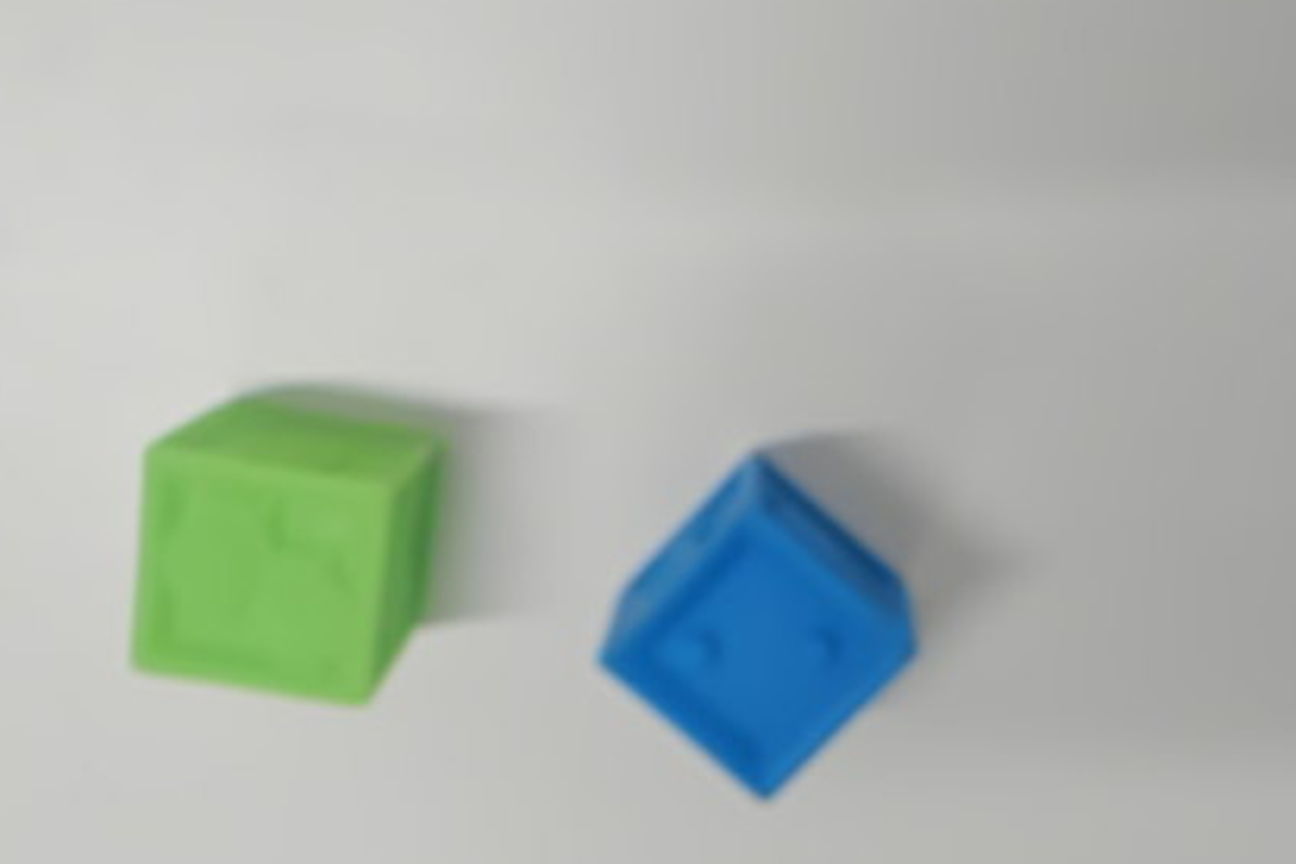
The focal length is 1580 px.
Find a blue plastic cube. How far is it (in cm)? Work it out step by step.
Location: (762, 630)
Edge pixels: (679, 726), (847, 532)
Apparent size = sqrt((847 - 679)**2 + (726 - 532)**2) = 257 px
True size ~ 6.3 cm
Depth = focal length * true size / apparent size = 1580 * 6.3 / 257 = 38.7 cm
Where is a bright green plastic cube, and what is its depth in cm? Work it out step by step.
Location: (289, 536)
Edge pixels: (145, 526), (430, 569)
Apparent size = sqrt((430 - 145)**2 + (569 - 526)**2) = 288 px
True size ~ 7.0 cm
Depth = focal length * true size / apparent size = 1580 * 7.0 / 288 = 38.4 cm
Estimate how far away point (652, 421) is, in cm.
40.3
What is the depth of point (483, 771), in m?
0.428
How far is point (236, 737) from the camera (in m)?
0.427
